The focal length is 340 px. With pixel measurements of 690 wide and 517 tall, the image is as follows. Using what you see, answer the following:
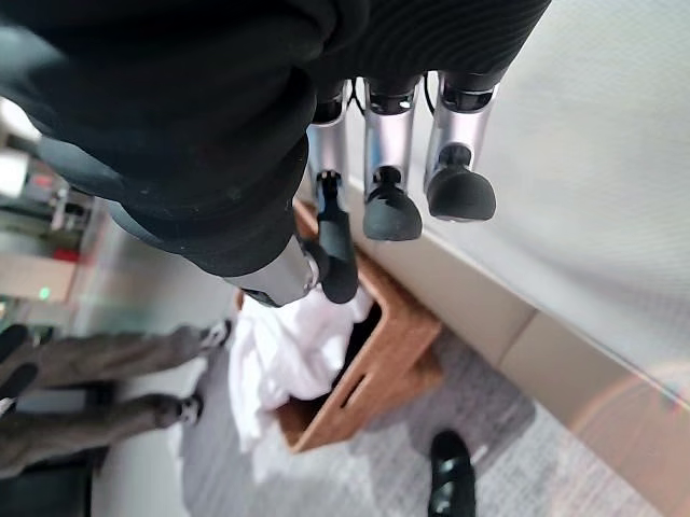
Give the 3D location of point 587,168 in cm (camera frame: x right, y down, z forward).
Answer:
(11.3, -4.6, 15.1)

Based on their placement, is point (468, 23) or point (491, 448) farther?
point (491, 448)

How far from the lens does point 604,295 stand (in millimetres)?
175

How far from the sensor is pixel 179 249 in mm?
76

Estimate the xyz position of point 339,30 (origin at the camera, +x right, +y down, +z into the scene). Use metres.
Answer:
(0.001, -0.043, 0.061)

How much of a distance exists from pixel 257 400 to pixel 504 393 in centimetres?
37.8

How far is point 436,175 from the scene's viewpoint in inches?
4.92

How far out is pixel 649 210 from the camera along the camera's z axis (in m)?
0.137

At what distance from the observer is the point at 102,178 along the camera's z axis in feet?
0.202

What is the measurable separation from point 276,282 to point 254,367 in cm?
42.6

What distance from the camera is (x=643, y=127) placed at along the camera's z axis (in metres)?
0.130

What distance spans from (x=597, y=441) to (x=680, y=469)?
4.9cm

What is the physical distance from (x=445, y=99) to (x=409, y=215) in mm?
40

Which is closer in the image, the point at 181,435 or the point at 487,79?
the point at 487,79

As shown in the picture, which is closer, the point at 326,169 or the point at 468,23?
the point at 468,23

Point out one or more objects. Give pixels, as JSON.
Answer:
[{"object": "basket", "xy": [372, 365]}]

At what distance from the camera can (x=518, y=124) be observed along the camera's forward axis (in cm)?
17.2

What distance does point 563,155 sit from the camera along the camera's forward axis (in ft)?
0.518
